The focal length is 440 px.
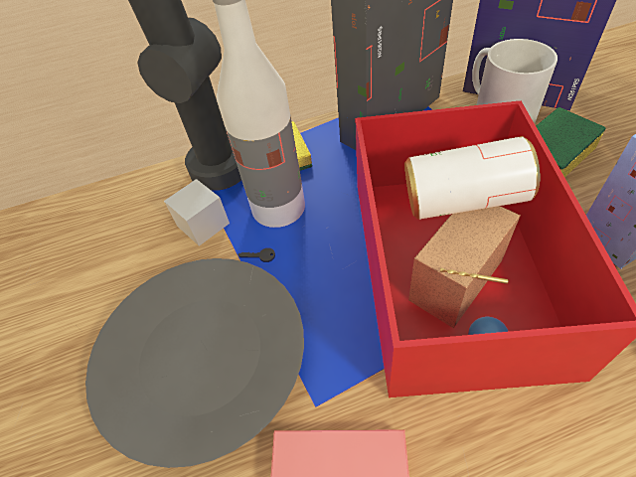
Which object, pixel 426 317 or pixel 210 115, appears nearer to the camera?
pixel 426 317

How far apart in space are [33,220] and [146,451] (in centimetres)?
41.7

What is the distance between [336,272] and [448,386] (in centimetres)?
18.7

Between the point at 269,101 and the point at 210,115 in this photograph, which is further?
the point at 210,115

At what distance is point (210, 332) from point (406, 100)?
1.447 feet

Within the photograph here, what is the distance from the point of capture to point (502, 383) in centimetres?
43.4

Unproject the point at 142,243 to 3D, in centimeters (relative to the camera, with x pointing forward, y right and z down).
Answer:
(61.0, -24.1, 0.7)

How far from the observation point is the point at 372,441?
40.4 cm

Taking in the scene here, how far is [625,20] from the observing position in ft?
7.50

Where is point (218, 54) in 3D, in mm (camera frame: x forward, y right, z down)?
(552, -124, -229)

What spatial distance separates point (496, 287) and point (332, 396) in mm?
226

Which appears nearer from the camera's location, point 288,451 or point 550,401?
point 288,451

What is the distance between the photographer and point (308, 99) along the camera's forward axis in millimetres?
2111

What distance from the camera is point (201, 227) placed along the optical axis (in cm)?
58.0

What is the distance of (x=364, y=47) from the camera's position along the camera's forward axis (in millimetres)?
540

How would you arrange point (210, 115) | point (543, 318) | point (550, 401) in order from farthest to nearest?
point (210, 115)
point (543, 318)
point (550, 401)

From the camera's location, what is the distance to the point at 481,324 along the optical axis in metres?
0.45

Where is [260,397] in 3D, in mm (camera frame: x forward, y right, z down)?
(452, -58, 161)

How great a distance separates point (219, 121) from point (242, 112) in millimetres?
155

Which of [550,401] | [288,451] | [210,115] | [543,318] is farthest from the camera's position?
[210,115]

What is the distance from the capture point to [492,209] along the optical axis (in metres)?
0.48

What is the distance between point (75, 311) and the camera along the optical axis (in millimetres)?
552

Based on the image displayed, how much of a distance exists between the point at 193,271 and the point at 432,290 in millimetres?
288
